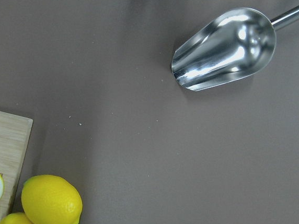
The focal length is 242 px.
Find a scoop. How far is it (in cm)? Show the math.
Location: (223, 48)
Edges: (223, 13), (254, 73)
Span in the image = √((254 − 223)² + (73 − 13)²) = 68 px
Physical span ≈ 9.9 cm
Distance from the camera = focal length × physical span / span in the image = 242 × 9.9 / 68 = 35.2 cm
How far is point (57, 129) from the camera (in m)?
0.370
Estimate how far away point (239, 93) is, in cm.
38.5
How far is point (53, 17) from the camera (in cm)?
37.0
